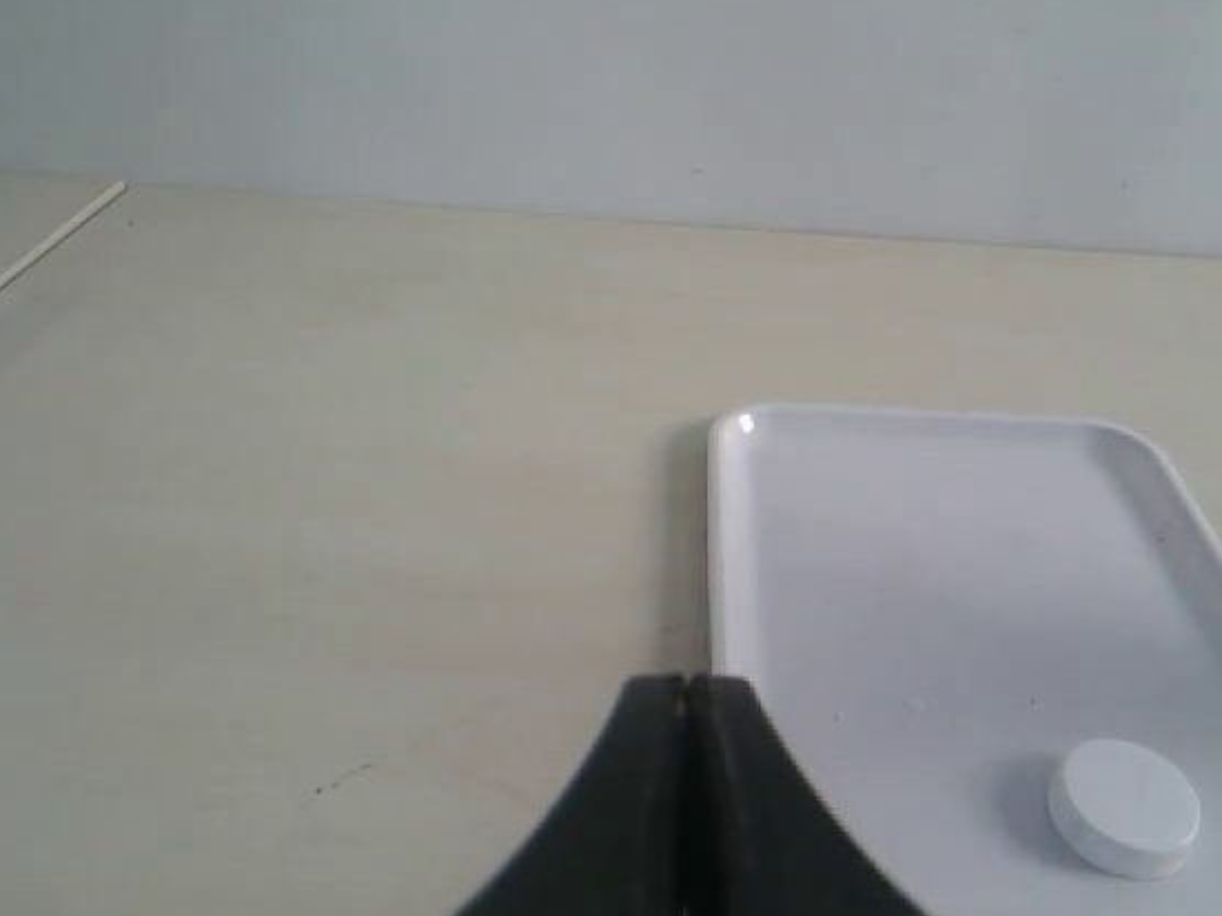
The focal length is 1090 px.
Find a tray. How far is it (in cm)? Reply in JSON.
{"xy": [959, 586], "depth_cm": 41.3}
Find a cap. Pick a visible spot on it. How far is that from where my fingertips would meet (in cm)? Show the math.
Where the fingertips would meet: at (700, 758), depth ≈ 12.0 cm
Cap: at (1123, 806), depth ≈ 31.4 cm
Forward = object depth − fingertip depth = 31.4 − 12.0 = 19.4 cm
Right of the fingertips ≈ 12.3 cm
Down from the fingertips ≈ 6.5 cm
Total distance = √(forward² + right² + down²) = √(19.4² + 12.3² + 6.5²) = 23.9 cm
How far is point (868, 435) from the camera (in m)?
0.49
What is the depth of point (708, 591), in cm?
40.5
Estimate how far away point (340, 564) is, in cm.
40.9
